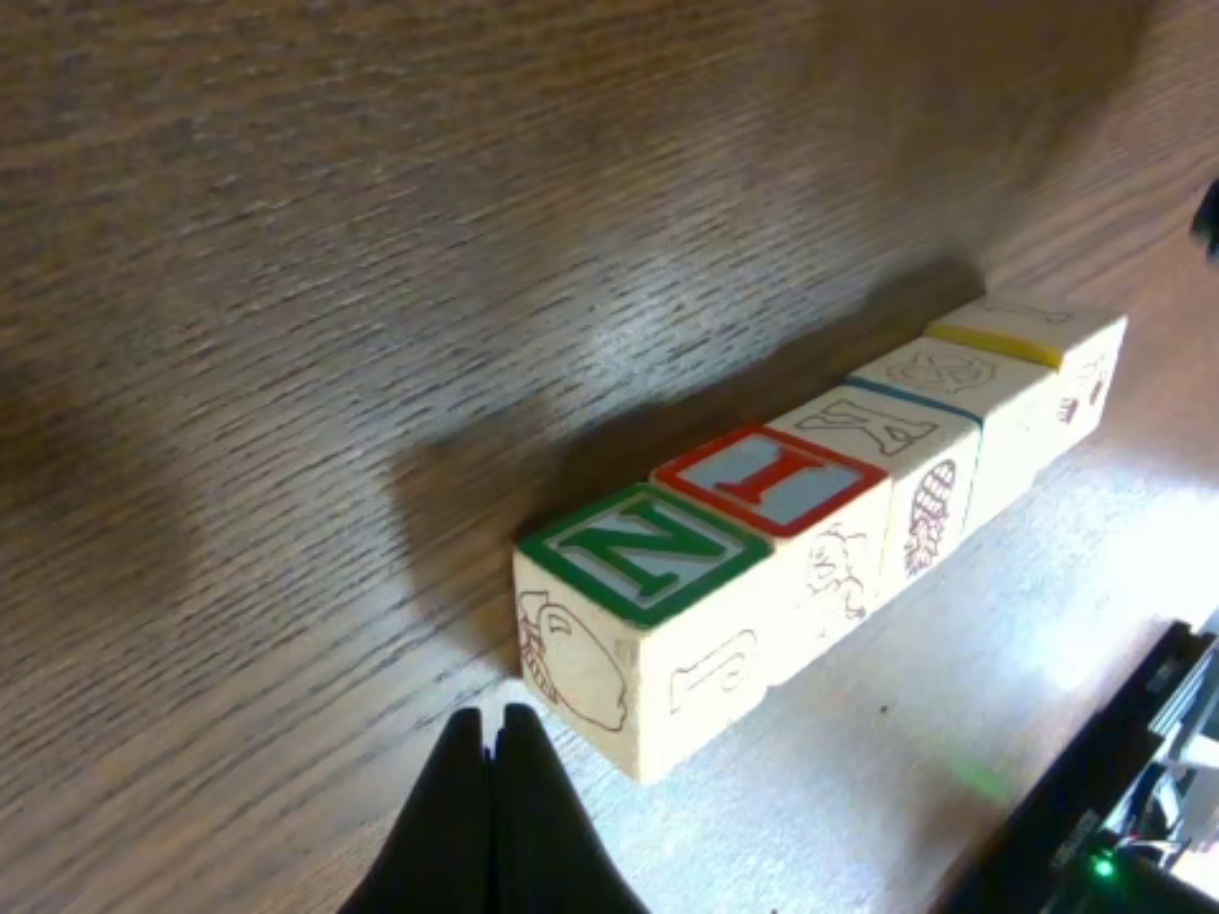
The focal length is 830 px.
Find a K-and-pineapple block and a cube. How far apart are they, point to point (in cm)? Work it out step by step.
K-and-pineapple block: at (912, 440), depth ≈ 15.0 cm
Cube: at (945, 377), depth ≈ 16.8 cm
Gap across the image ≈ 2.1 cm
Depth gap = 16.8 - 15.0 = 1.8 cm
Straight-line distance = sqrt(gap across the image^2 + depth gap^2) = sqrt(2.1^2 + 1.8^2) = 2.8 cm
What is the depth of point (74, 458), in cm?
8.8
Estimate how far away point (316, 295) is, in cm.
9.8
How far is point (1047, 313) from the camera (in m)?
0.185
